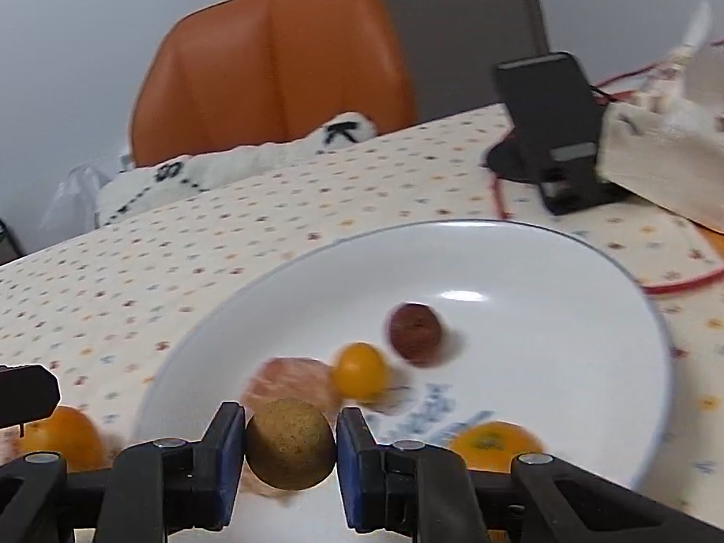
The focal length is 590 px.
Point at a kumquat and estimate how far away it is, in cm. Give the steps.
Position in the image: (360, 369)
Opposite edges: (343, 350), (377, 397)
Size in the image = sqrt((377 - 343)^2 + (397 - 350)^2) = 58 px
True size ≈ 2.4 cm
Distance from the camera = focal length * true size / size in the image = 590 * 2.4 / 58 = 24.4 cm
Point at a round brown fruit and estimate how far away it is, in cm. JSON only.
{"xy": [289, 443], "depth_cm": 12.2}
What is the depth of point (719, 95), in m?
0.262
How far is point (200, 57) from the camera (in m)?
0.857
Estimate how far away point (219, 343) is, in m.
0.274
